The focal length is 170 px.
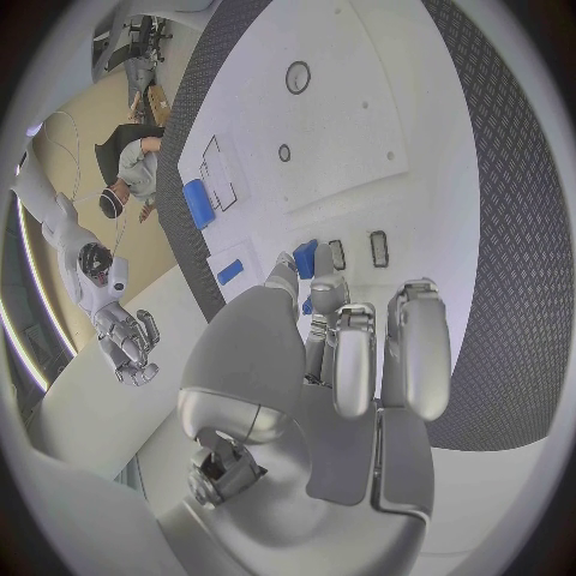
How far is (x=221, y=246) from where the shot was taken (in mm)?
264

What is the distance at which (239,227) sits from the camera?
20.9 centimetres

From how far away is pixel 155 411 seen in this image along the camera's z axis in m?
0.866

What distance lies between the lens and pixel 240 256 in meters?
0.219

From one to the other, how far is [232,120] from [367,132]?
0.469 ft

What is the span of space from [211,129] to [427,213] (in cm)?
23.9

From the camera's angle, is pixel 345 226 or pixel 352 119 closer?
pixel 352 119

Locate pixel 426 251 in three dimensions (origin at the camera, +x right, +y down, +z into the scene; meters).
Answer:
(0.093, -0.021, 0.087)

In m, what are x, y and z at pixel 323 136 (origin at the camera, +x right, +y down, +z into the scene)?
(0.023, -0.087, 0.095)

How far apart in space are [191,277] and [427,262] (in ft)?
1.874

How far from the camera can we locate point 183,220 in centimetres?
34.0

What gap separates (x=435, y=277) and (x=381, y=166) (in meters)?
0.073

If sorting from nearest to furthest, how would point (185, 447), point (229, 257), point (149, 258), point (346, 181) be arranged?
point (346, 181) < point (229, 257) < point (185, 447) < point (149, 258)

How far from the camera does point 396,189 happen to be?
3.33 inches

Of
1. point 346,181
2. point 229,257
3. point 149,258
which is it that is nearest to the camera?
point 346,181

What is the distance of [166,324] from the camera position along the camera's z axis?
117.5 cm

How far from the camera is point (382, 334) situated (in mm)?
135

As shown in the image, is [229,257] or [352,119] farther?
[229,257]

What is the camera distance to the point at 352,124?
0.261 ft

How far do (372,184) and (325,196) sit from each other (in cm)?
3.7

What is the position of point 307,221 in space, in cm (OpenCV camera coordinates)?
(1.5, -4.9, 13.9)

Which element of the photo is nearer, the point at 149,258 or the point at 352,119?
the point at 352,119

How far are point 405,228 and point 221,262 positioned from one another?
0.854ft
